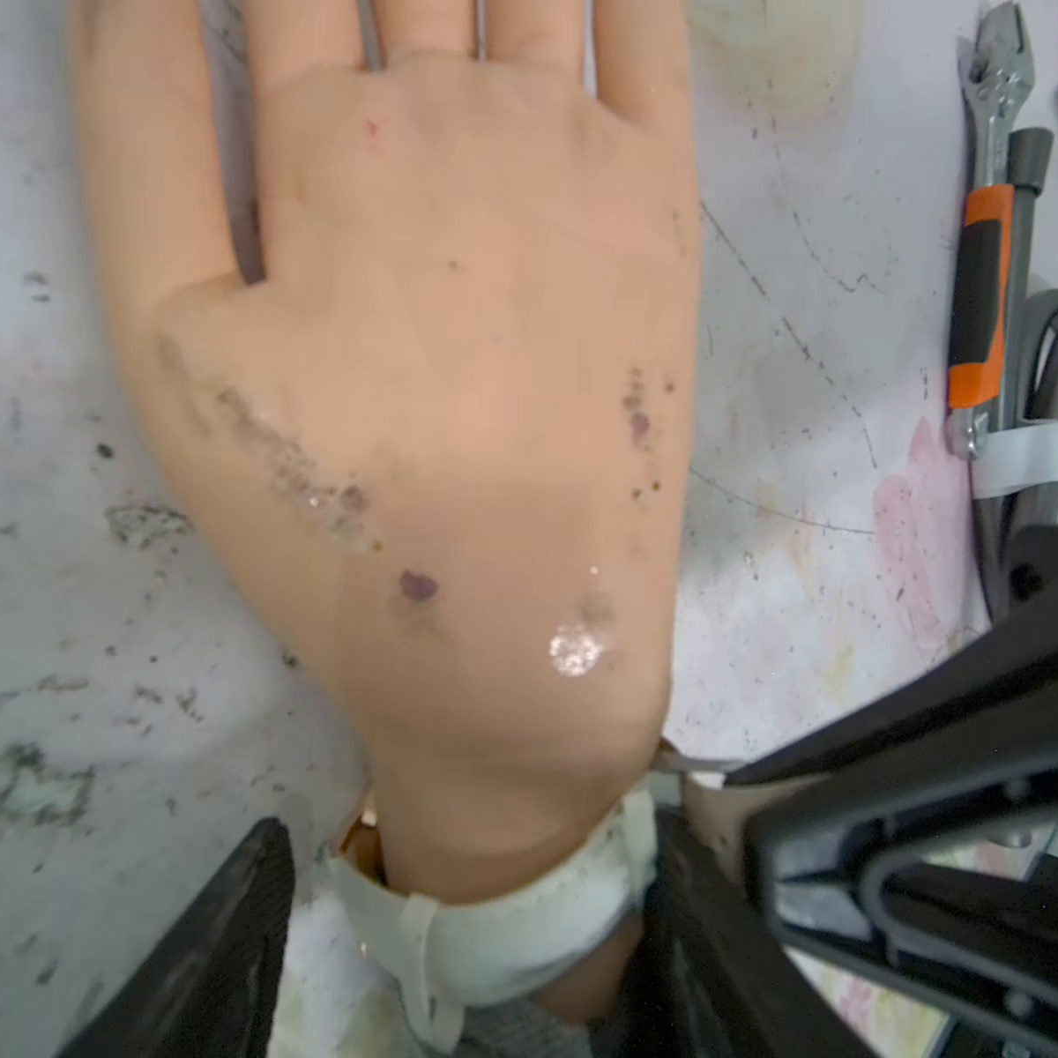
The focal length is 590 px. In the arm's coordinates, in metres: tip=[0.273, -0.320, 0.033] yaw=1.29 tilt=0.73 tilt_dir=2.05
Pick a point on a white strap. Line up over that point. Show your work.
White strap: pixel (1036, 453)
Going straight down, the gripper lands at: (464, 851)
Offset right in the picture ≈ 0.289 m
Offset up in the picture ≈ 0.076 m
Picture right, in the arm's axes = (cos(yaw), sin(yaw)) = (cos(1.29), sin(1.29)) = (0.277, 0.961)
Picture up, in the arm's axes = (-sin(yaw), cos(yaw)) = (-0.961, 0.277)
Move = offset right * picture right + offset up * picture up = 0.289 * (0.277, 0.961) + 0.076 * (-0.961, 0.277) = (0.007, 0.299) m
Target = tip + move = (0.273, -0.320) + (0.007, 0.299) = (0.280, -0.021) m
Distance to move = sqrt(0.007^2 + 0.299^2) = 0.299 m
Lined up before moving (within 0.02 m)? 0.299 >= 0.02, so no
